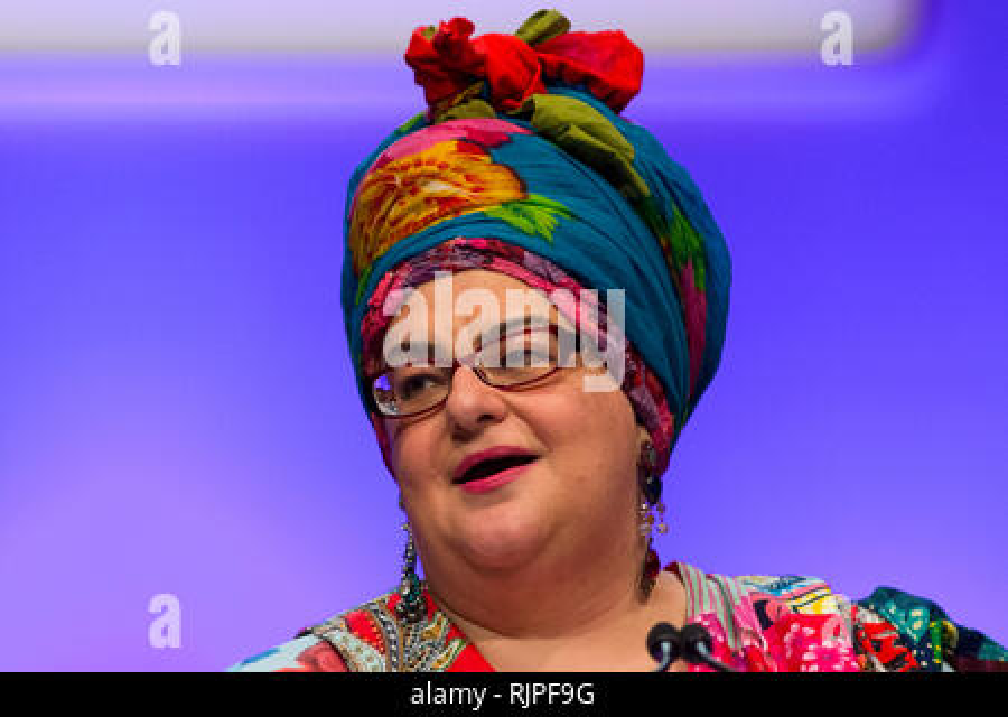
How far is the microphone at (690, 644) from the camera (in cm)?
293.9
